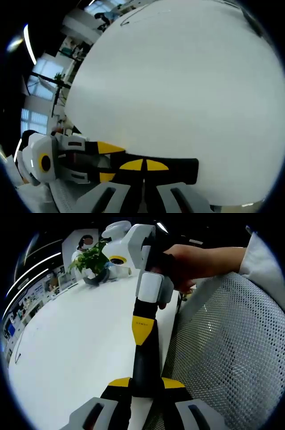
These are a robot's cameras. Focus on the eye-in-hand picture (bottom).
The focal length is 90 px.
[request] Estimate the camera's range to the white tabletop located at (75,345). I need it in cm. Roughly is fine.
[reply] 16
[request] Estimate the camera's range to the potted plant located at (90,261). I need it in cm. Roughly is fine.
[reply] 39
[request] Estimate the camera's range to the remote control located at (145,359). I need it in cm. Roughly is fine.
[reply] 12
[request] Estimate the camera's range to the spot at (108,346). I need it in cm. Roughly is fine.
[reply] 16
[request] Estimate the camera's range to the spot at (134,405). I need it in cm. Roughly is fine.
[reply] 10
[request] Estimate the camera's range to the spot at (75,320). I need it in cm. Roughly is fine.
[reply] 23
